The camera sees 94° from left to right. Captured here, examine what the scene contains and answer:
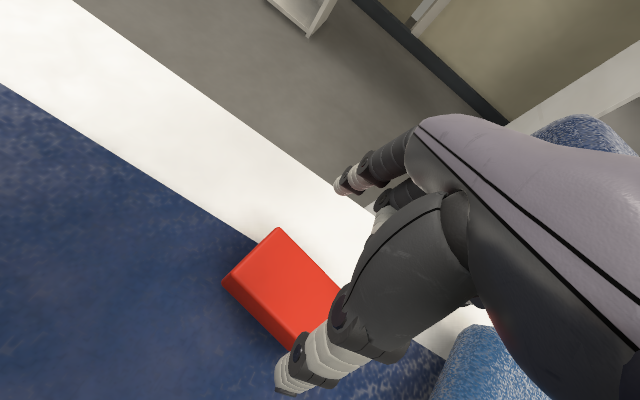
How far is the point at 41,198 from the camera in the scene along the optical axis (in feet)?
0.581

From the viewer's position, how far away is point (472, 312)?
329 mm

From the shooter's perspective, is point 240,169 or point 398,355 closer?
point 398,355

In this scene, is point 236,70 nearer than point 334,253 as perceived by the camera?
No

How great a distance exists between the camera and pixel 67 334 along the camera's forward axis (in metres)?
0.157

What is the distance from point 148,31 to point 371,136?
1097 mm

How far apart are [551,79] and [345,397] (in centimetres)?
279.4

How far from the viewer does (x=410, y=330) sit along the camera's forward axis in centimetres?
8.3

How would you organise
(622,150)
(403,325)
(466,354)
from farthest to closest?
(622,150)
(466,354)
(403,325)

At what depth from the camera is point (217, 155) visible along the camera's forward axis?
0.833ft

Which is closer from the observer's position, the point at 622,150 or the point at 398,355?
the point at 398,355

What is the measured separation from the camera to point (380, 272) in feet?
0.265

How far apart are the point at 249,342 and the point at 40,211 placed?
0.148m

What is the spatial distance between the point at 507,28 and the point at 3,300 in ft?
8.879

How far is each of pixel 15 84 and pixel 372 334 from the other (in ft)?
0.897

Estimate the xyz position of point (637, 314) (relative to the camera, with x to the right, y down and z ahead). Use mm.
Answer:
(40, 14, 38)

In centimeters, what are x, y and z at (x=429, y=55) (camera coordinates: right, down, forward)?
(85.1, -112.3, 231.7)

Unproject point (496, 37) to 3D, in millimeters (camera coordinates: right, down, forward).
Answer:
(1257, -1157, 2123)

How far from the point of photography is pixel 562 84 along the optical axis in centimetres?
219.2

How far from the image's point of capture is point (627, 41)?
1.905 metres

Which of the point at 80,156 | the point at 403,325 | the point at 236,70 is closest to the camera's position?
the point at 403,325

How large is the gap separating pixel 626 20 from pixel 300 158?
7.383 feet

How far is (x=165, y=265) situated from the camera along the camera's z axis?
0.195 metres
